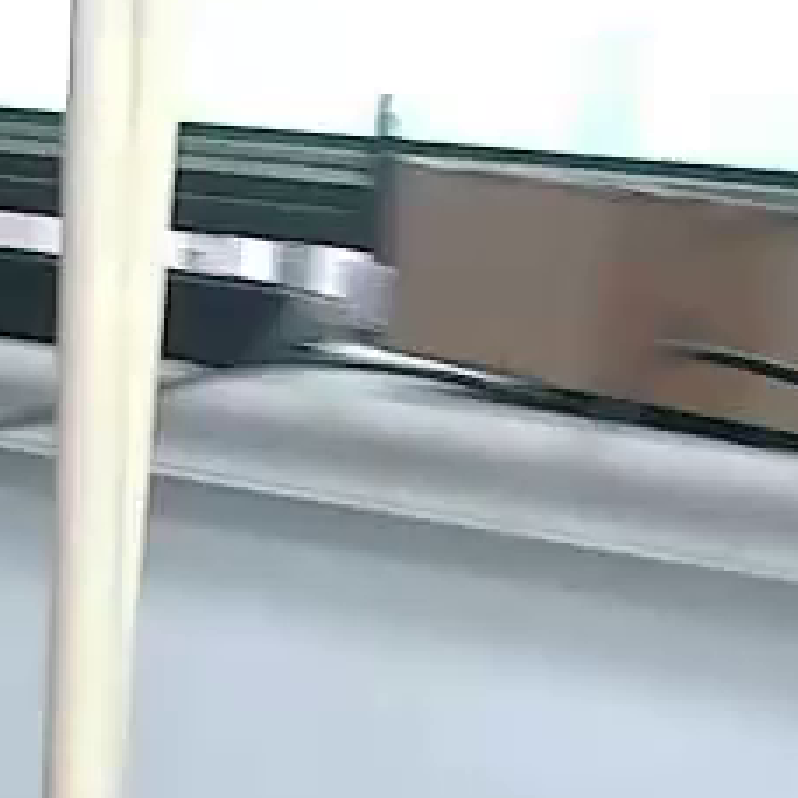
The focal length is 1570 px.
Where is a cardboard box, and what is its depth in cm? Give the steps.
Pixel: (558, 281)
Opposite edges: (769, 425), (797, 206)
Span in pixels = sqrt((797 - 769)**2 + (425 - 206)**2) = 221 px
Actual span ~ 4.9 cm
Distance = focal length * actual span / span in pixels = 1570 * 4.9 / 221 = 34.8 cm
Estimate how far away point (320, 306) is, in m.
0.41
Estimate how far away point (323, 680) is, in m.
0.43
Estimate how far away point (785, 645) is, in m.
0.39
